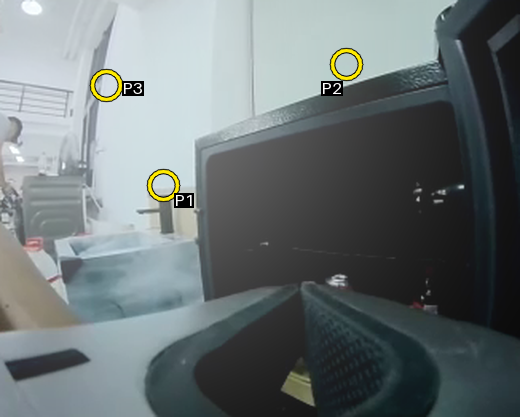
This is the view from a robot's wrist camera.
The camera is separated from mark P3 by 2399 mm.
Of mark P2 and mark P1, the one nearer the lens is mark P2.
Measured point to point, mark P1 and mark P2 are 1119 mm apart.
